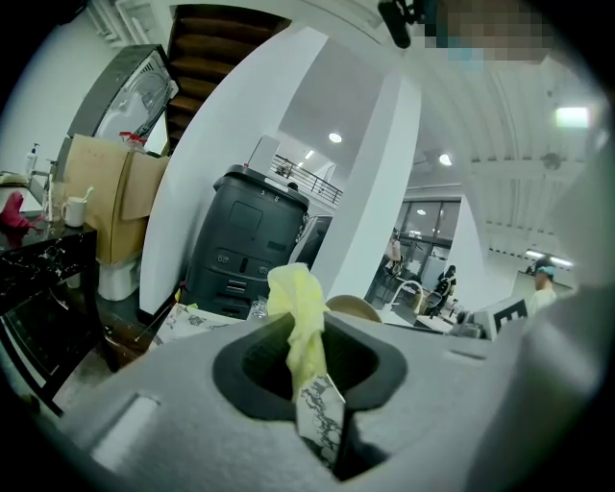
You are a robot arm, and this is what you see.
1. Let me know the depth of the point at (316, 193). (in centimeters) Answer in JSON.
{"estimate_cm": 585.0}
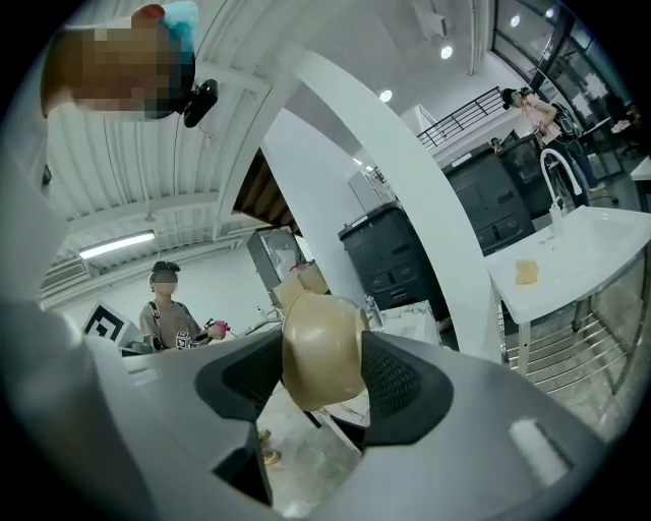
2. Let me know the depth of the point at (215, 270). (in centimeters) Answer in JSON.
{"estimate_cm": 303.8}
